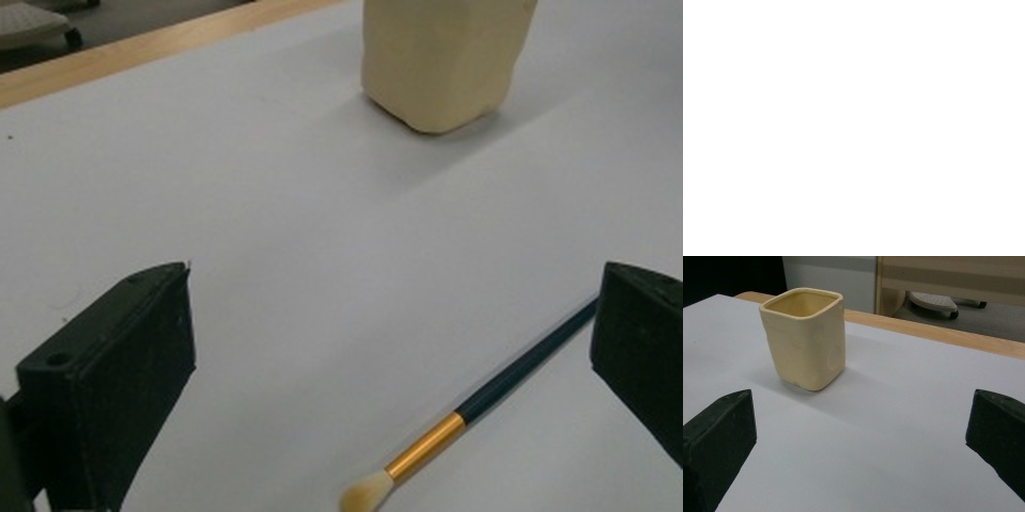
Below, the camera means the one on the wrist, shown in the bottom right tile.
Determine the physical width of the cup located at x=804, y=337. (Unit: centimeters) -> About 9.6 centimeters across.
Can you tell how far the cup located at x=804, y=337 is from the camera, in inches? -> That's 9.9 inches.
